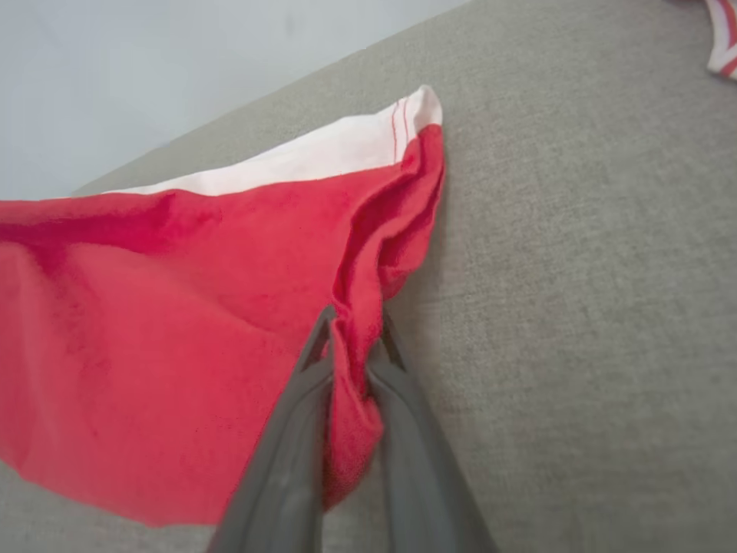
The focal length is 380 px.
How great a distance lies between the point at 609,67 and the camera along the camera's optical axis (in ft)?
0.523

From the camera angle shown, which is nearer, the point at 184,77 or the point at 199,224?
the point at 199,224

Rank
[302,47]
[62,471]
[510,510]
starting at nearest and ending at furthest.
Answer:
1. [510,510]
2. [62,471]
3. [302,47]

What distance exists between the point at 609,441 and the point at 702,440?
1.8 cm

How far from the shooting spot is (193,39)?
0.450 meters

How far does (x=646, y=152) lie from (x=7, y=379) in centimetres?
27.4

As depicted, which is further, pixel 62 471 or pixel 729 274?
pixel 62 471

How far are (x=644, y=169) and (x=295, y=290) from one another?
4.88 inches

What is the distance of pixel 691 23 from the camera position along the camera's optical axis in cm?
15.8

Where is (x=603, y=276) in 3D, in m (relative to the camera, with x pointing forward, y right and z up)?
(0.107, 0.067, 0.000)

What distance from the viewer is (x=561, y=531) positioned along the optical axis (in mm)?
79

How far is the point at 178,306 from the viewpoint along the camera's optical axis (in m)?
0.147

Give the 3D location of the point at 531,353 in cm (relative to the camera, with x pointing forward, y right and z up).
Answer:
(10.3, 4.5, -2.1)

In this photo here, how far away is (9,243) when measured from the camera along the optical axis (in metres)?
0.191

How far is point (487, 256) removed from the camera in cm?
12.7

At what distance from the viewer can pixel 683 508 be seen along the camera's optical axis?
0.239 feet

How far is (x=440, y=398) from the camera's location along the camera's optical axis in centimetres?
10.6

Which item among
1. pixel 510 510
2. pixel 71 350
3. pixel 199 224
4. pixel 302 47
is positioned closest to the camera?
pixel 510 510

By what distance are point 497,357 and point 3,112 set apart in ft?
2.385

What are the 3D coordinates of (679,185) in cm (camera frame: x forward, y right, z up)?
(11.4, 9.5, 2.8)

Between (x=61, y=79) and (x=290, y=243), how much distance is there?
546mm

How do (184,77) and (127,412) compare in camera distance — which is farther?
(184,77)
